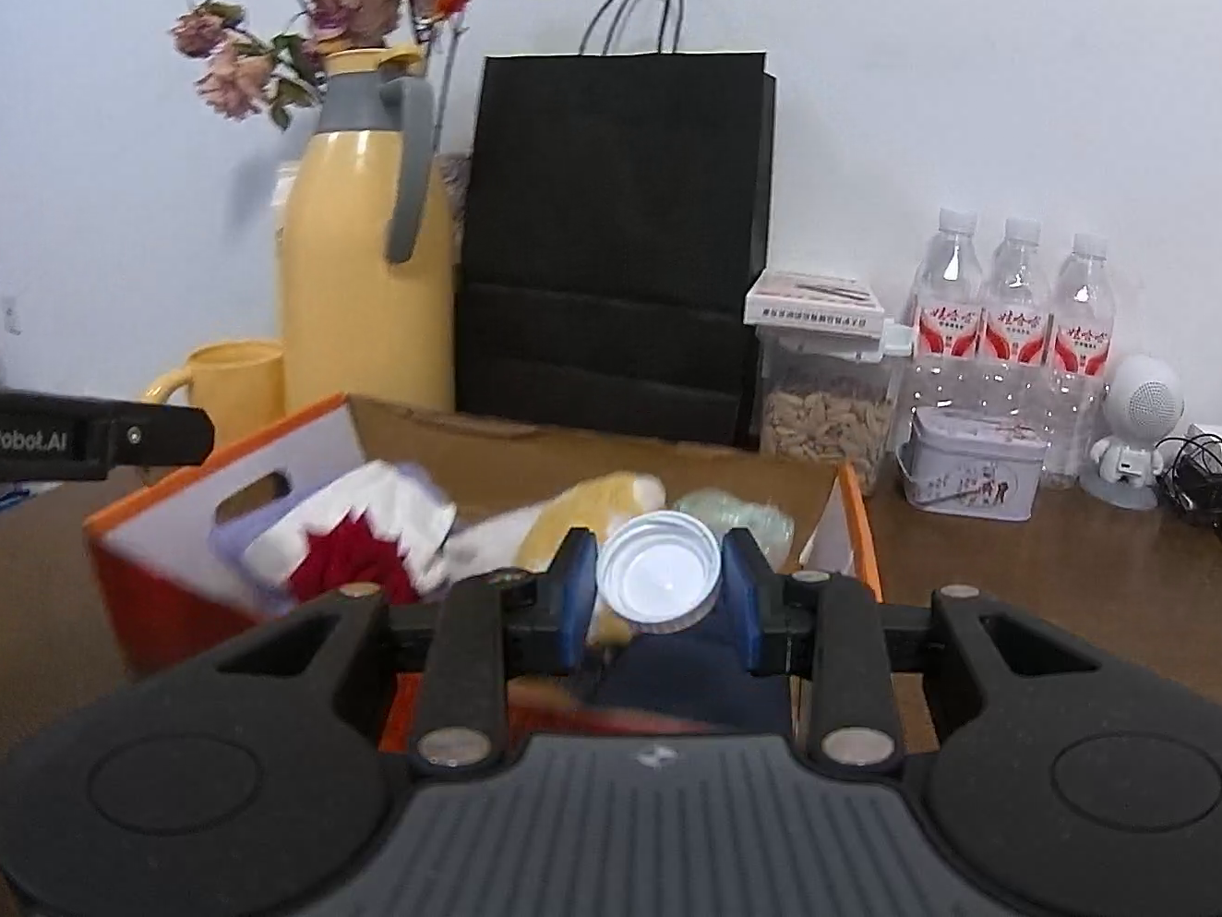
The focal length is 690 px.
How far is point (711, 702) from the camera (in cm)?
22.0
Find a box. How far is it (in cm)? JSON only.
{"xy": [968, 464], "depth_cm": 48.0}
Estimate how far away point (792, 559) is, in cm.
39.7
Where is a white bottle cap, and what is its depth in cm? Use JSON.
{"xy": [660, 564], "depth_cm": 12.2}
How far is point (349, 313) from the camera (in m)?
0.449
